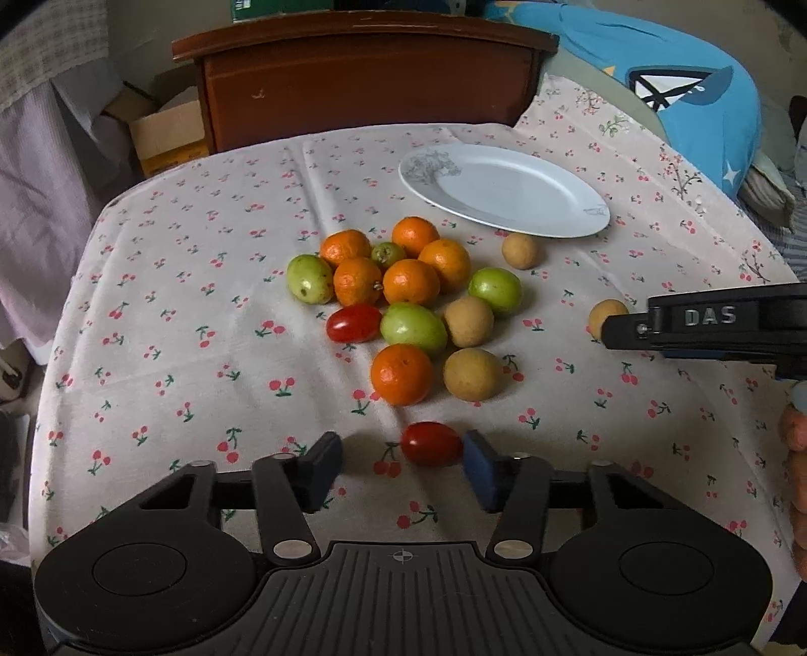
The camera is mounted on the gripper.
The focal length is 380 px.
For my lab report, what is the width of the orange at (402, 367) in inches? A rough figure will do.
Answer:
About 1 inch.
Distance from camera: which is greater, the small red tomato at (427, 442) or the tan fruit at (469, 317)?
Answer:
The tan fruit.
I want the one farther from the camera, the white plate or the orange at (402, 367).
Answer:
The white plate.
